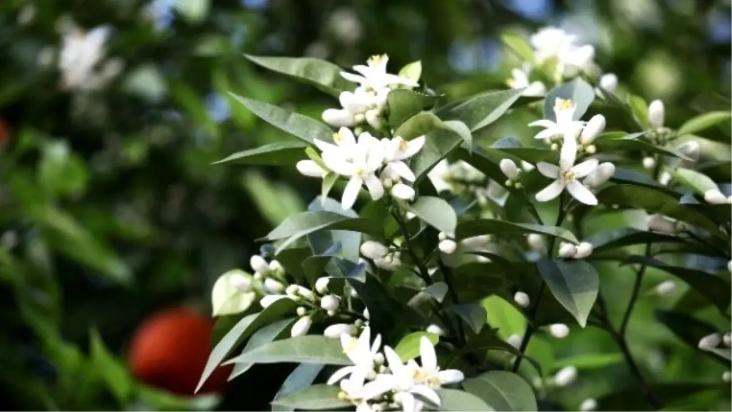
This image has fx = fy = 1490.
depth of the white flower near (x=356, y=166)
Measure in cm.
67.6 centimetres
The white flower near (x=356, y=166) — how wide is it in reality (cm)?
2.8 centimetres
